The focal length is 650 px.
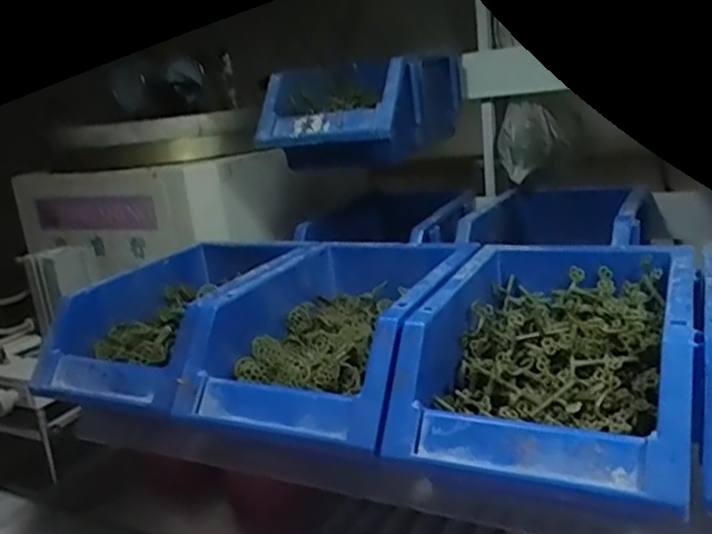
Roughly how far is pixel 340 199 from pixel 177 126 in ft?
0.559

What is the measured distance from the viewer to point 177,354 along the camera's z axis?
0.366 meters

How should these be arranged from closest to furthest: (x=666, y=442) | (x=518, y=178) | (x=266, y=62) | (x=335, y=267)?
(x=666, y=442) < (x=335, y=267) < (x=518, y=178) < (x=266, y=62)

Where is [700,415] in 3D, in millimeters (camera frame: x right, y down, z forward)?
(131, 57, 248)

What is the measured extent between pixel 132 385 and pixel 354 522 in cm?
18.7

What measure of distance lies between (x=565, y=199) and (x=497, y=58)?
0.143m

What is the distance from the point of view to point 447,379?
32.6 centimetres

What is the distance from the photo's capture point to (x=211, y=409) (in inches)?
13.57

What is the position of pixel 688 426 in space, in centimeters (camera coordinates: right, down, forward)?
(12.6, 6.0, 24.6)

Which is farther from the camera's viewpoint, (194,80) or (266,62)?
(266,62)

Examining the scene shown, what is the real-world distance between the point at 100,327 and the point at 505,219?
0.337m

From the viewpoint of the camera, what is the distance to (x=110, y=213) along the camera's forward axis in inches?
24.71

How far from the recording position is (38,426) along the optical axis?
1.687 feet

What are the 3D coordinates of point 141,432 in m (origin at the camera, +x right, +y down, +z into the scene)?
(-0.125, 0.097, 0.380)

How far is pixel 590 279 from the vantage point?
1.255 feet

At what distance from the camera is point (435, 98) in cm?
53.6

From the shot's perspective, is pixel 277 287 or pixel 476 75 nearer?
pixel 277 287

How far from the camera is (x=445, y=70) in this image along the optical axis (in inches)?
21.59

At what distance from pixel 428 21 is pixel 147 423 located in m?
0.881

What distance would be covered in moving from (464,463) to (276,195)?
1.338 feet

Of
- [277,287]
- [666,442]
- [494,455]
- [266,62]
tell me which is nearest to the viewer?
[666,442]

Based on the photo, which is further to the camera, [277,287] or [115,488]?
[115,488]

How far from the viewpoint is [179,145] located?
0.594 meters
